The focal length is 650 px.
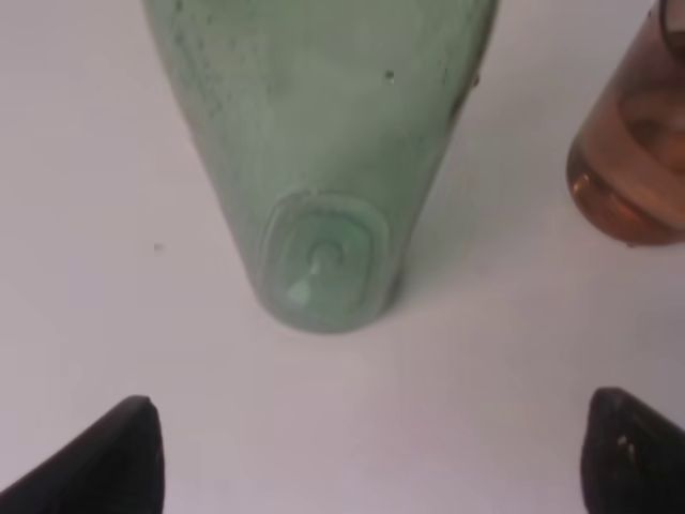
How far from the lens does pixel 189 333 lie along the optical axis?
24.3 cm

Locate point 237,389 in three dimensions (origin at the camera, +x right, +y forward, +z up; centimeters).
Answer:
(-4.0, 23.5, -4.6)

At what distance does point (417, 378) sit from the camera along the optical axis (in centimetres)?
23.9

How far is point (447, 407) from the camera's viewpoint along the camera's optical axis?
235 millimetres

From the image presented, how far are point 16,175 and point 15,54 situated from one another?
0.064 m

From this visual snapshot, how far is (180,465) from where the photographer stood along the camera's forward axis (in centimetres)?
22.3

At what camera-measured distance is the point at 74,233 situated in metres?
0.258

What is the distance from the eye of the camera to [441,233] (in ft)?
0.869

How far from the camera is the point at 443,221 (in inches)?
10.53

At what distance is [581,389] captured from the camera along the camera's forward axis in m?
0.240

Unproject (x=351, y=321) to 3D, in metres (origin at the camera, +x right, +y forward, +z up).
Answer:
(0.001, 0.240, -0.023)

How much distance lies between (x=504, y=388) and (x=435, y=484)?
4.3 cm

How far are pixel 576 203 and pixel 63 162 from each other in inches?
8.33

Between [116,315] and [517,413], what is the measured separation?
0.499ft

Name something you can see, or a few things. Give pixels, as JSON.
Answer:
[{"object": "bottle", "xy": [322, 161]}, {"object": "cup", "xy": [637, 140]}]
